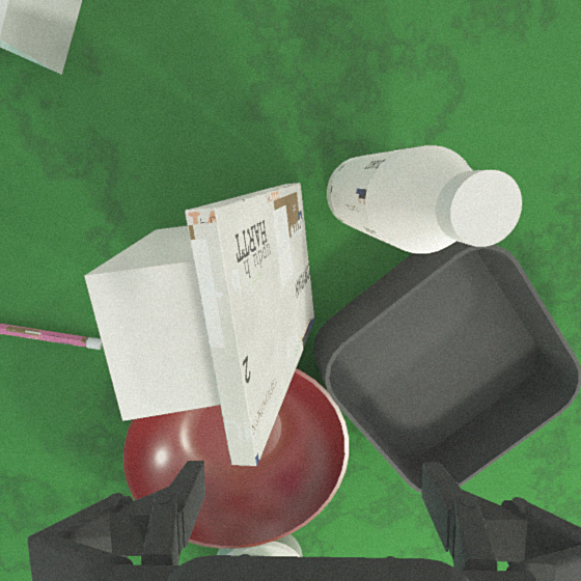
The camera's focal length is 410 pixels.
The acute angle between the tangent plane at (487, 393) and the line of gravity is 90°.
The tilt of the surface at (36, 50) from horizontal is 90°.
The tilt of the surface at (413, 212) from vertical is 23°.
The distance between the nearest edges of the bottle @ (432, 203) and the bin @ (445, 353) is 43 millimeters.
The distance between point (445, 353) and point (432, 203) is 236 millimeters.
